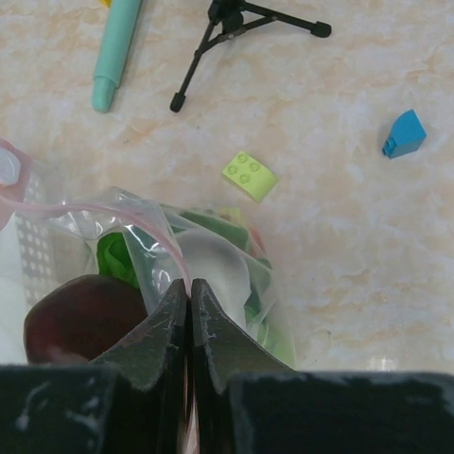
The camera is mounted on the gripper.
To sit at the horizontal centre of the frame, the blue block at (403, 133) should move left.
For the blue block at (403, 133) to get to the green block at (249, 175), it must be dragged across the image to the left.
